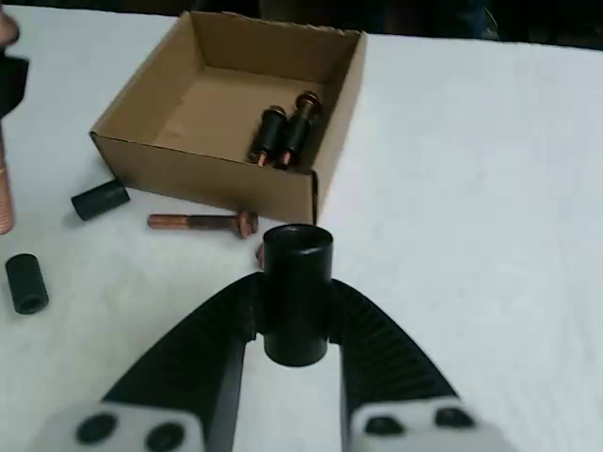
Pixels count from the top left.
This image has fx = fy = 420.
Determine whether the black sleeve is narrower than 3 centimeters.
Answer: yes
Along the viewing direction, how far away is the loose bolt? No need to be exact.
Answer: 28 centimeters
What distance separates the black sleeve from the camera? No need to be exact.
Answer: 12 centimeters
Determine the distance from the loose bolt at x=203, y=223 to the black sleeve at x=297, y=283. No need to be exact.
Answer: 18 centimeters
